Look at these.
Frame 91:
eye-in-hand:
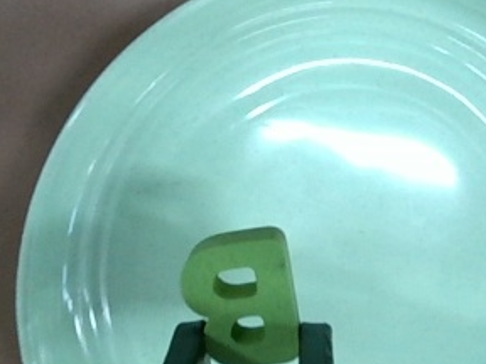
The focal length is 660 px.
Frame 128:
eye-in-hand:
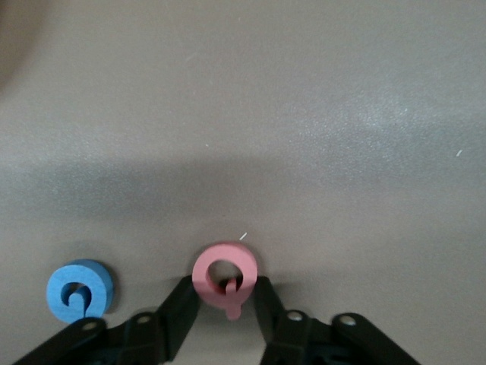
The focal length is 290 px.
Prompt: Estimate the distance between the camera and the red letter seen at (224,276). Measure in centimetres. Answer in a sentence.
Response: Looking through the camera, the red letter seen at (224,276) is about 15 cm away.

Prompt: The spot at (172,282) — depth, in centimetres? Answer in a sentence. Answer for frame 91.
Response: The spot at (172,282) has a depth from the camera of 21 cm.

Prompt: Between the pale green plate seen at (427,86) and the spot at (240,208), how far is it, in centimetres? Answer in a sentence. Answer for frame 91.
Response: From the spot at (240,208) to the pale green plate seen at (427,86) it is 7 cm.

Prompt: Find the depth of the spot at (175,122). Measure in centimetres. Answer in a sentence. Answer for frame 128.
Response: The camera's distance to the spot at (175,122) comes out to 15 cm.

